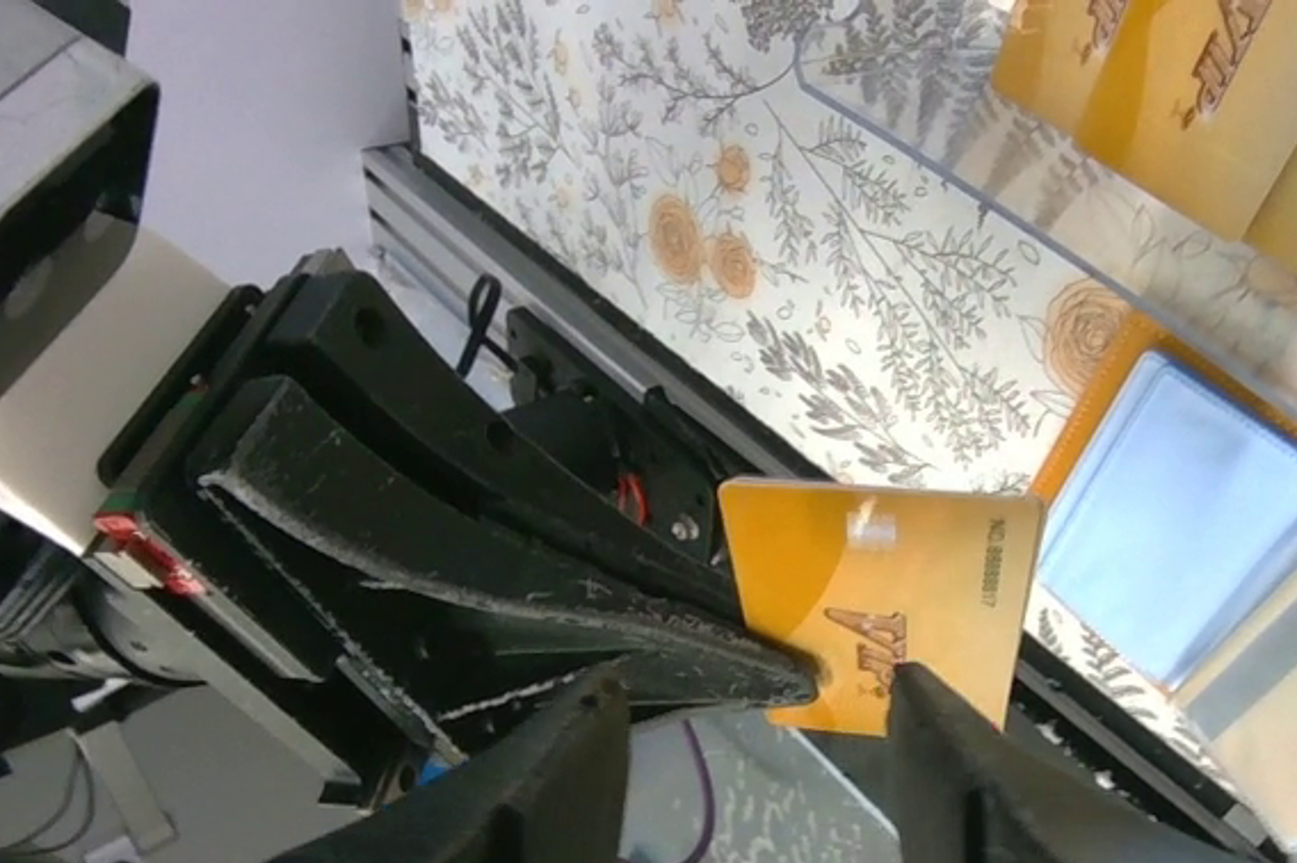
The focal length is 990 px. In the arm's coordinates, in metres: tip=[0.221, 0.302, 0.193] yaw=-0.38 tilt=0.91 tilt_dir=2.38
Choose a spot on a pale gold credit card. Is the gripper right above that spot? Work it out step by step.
Pale gold credit card: pixel (884, 571)
Spot straight below the gripper: (963, 568)
Error right in the image: about -0.012 m
Error up in the image: about -0.004 m
Image right, in the arm's axes = (cos(yaw), sin(yaw)) = (cos(-0.38), sin(-0.38)) = (0.929, -0.371)
Image up, in the arm's axes = (-sin(yaw), cos(yaw)) = (0.371, 0.929)
Move = error right * image right + error up * image up = -0.012 * (0.929, -0.371) + (-0.004) * (0.371, 0.929) = (-0.013, 0.001) m
Goal = tip + move = (0.221, 0.302) + (-0.013, 0.001) = (0.208, 0.303) m
Length of the move = sqrt((-0.013)^2 + 0.001^2) = 0.013 m
Lined up (within 0.02 m)? 0.013 < 0.02, so yes
